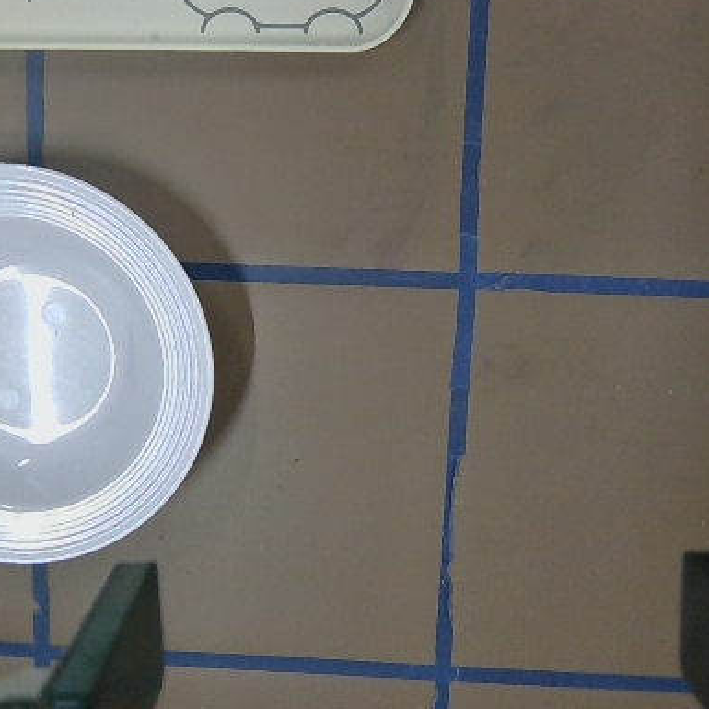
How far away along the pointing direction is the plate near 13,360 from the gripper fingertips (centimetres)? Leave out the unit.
33.0
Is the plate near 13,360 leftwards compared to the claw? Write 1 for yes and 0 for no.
1
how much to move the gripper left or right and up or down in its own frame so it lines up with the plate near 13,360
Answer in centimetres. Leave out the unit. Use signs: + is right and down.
[-20.7, 3.2]
